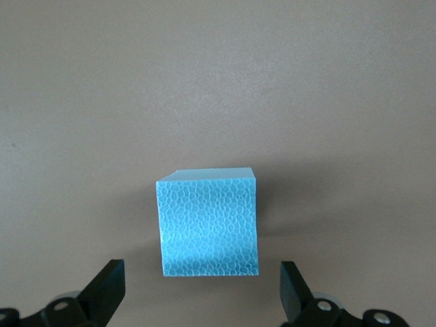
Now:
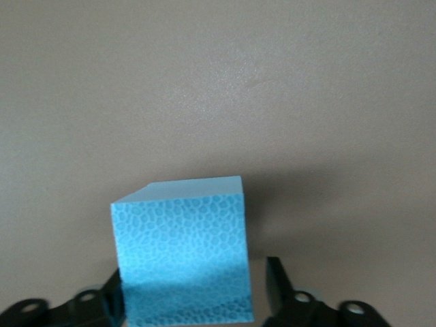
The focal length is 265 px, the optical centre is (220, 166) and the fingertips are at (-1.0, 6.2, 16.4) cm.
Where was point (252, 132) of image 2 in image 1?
[265, 130]
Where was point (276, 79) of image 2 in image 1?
[286, 88]
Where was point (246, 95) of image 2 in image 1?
[261, 100]
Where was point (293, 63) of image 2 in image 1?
[299, 75]
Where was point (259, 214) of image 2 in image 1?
[265, 208]
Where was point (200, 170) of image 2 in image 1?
[223, 161]
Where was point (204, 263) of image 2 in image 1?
[223, 229]
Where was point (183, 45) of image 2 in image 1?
[211, 59]
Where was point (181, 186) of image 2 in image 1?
[206, 172]
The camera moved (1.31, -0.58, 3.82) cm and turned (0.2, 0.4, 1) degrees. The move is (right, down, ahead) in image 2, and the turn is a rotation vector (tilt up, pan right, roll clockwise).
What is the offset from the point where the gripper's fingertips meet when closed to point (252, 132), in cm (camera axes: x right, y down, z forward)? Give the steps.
In image 1: (265, 130)
Lens distortion: small, but the point shifts too little to triangulate reliably
Depth ~ 16.5 cm
Right of the camera = (x - centre x) * depth / focal length = (252 - 220) * 16.5 / 265 = 2.0 cm
Down from the camera = (y - centre y) * depth / focal length = (132 - 166) * 16.5 / 265 = -2.1 cm
From the fingertips = (right, down, depth) - fingertips = (2.0, -2.1, 16.5) - (-1.0, 6.2, 16.4) = (3.0, -8.3, 0.1) cm
Would the fingertips close on that exact spot? no
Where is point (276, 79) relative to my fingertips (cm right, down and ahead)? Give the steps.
In image 1: (286, 88)
Lens distortion: small
Without the rotation = (286, 88) rotated by (-0.2, -0.4, -1) degrees = (283, 88)
Shift in y = 88 - 79 = 9 px, too small to triangulate
Depth ~ 16.1 cm
Right of the camera = (x - centre x) * depth / focal length = (276 - 220) * 16.1 / 265 = 3.4 cm
Down from the camera = (y - centre y) * depth / focal length = (79 - 166) * 16.1 / 265 = -5.3 cm
From the fingertips = (right, down, depth) - fingertips = (3.4, -5.3, 16.1) - (-1.0, 6.2, 16.4) = (4.4, -11.5, -0.3) cm
Would the fingertips close on that exact spot? no
